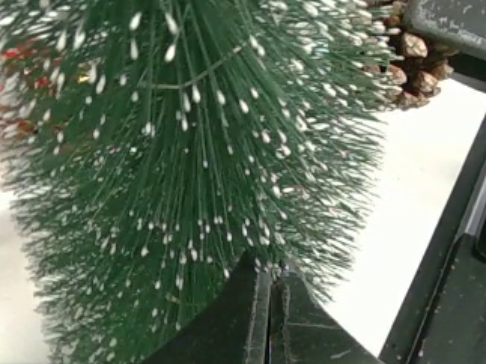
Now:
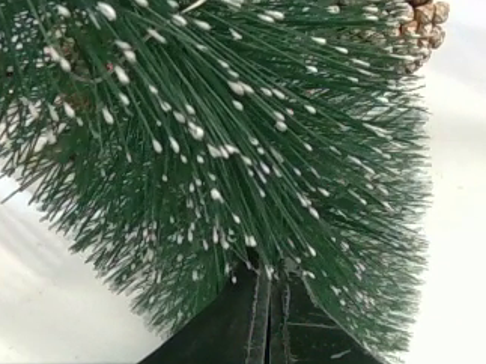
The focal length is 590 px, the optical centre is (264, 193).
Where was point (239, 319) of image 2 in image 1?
on the gripper
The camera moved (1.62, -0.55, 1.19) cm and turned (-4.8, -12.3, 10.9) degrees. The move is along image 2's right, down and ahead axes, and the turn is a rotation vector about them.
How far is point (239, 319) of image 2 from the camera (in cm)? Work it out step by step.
In image 1: it moves with the camera, so can't triangulate
Depth ≈ 9.9 cm
